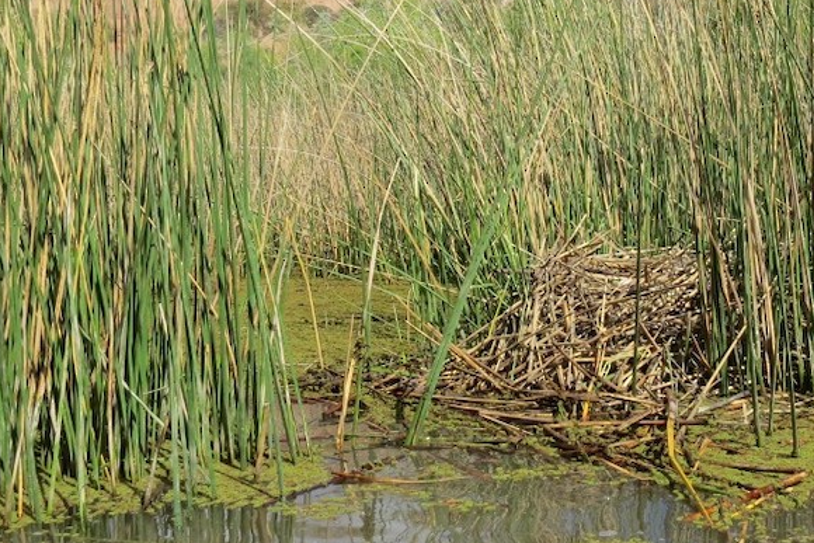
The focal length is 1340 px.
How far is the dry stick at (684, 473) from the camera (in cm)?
230.3
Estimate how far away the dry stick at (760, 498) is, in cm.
223.4
